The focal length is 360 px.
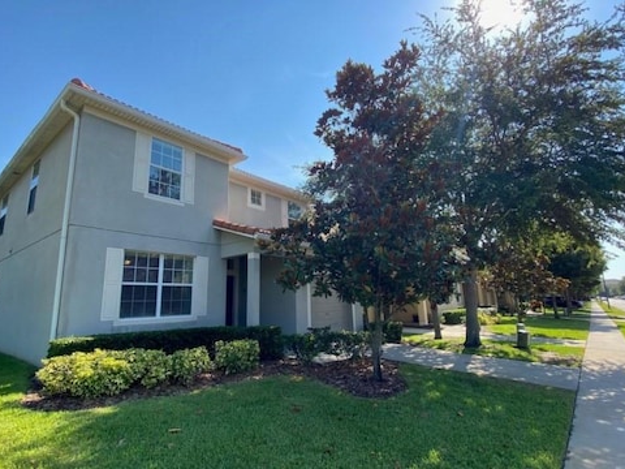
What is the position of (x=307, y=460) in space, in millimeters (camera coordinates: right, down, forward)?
(-56, 2594, 4093)

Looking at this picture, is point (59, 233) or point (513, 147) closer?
point (59, 233)

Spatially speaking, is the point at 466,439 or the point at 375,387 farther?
the point at 375,387

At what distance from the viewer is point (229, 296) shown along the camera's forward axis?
13867 mm

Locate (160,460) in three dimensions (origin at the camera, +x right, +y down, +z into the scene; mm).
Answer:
(-1702, 2530, 3954)

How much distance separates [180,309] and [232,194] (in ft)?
17.3

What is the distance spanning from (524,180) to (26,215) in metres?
16.1

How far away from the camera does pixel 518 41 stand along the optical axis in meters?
11.8

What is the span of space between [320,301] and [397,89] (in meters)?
9.07

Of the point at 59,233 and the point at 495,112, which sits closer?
the point at 59,233

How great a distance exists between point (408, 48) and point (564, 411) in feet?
24.8

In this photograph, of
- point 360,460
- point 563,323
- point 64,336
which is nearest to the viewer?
point 360,460

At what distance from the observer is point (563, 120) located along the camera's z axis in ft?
35.5

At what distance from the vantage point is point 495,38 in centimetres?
1240

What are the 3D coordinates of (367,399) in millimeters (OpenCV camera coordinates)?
(1003, 3005, 6529)

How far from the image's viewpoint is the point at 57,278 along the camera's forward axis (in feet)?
27.4

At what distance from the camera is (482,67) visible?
1223cm

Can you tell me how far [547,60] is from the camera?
38.0 feet

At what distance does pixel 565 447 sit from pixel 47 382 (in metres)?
8.14

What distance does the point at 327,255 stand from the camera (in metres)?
7.49

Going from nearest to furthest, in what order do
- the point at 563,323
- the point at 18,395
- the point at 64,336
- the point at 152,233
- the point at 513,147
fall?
the point at 18,395 → the point at 64,336 → the point at 152,233 → the point at 513,147 → the point at 563,323

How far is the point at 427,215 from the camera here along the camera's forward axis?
6813 mm

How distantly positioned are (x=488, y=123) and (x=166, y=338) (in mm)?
12358
